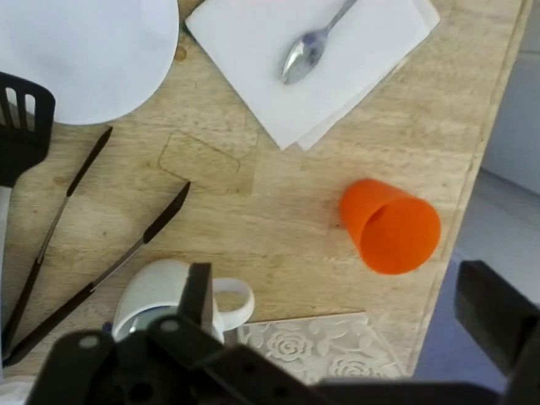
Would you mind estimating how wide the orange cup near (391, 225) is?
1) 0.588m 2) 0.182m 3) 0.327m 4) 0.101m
4
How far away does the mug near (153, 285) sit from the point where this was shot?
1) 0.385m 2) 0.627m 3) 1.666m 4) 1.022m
1
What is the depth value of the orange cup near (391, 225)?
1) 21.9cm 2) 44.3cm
2
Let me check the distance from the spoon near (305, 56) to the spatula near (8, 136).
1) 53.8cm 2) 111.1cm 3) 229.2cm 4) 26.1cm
4
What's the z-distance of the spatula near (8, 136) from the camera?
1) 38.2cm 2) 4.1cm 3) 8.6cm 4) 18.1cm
1
